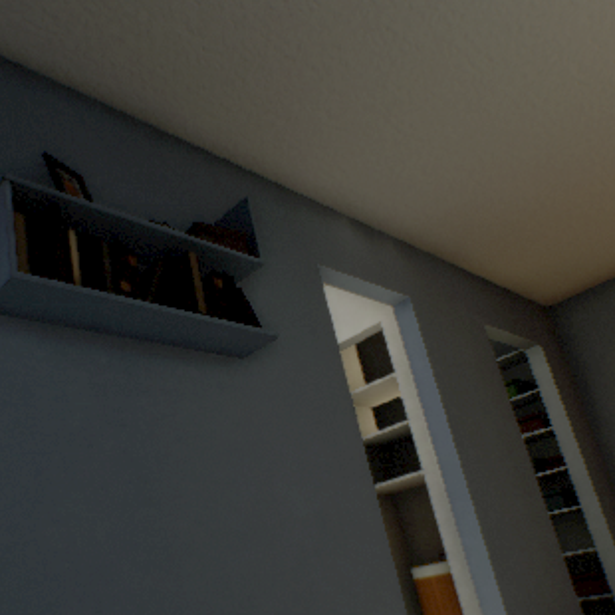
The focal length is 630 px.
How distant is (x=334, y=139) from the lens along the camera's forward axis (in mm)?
2977

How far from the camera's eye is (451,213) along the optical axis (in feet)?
12.5

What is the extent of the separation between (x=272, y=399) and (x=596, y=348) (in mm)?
3627

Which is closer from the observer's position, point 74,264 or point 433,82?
point 74,264

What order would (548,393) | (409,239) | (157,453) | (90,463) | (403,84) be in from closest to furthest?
(90,463) → (157,453) → (403,84) → (409,239) → (548,393)

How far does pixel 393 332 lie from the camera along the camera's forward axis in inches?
150

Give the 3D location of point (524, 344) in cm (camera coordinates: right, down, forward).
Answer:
(155, 31, 493)

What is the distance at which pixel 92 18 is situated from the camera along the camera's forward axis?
83.7 inches

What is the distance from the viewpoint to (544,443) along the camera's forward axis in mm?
5263

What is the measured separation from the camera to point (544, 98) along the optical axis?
311cm

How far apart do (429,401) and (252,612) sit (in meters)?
1.85

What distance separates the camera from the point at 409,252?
3.95 metres

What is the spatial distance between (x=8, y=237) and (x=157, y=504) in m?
0.85

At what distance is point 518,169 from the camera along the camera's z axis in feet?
11.7

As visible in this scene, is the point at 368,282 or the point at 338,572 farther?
the point at 368,282

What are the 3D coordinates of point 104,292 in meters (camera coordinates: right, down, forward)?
(-0.58, -0.04, 1.74)

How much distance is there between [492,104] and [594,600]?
12.3 ft

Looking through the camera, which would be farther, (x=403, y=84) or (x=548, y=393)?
(x=548, y=393)

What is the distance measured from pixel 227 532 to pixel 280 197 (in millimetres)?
1703

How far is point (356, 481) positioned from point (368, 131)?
1525 mm

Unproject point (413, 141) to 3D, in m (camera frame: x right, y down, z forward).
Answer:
(0.46, -0.73, 3.14)

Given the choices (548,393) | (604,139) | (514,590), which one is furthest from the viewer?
(548,393)

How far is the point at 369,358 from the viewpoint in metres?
4.58
